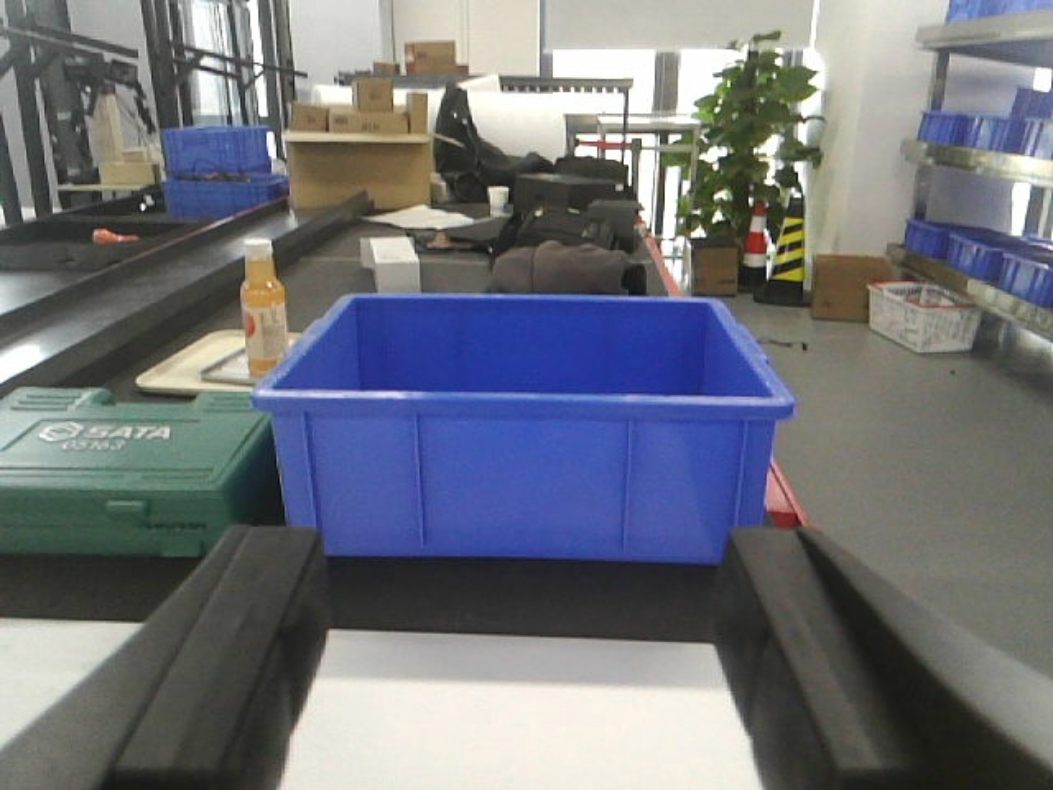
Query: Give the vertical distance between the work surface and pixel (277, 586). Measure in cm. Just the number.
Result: 42.9
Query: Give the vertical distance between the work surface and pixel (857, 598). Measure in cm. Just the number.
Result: 43.5
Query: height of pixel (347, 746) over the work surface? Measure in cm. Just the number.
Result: 0.0
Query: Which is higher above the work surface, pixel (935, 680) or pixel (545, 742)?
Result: pixel (935, 680)
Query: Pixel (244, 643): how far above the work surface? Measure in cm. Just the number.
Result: 43.0
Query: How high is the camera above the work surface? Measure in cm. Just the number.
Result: 49.3
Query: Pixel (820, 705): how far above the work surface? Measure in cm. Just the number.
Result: 43.1
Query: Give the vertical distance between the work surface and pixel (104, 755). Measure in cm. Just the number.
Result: 43.4
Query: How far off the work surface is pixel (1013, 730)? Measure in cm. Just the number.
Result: 44.2
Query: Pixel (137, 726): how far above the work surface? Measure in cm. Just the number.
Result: 43.3
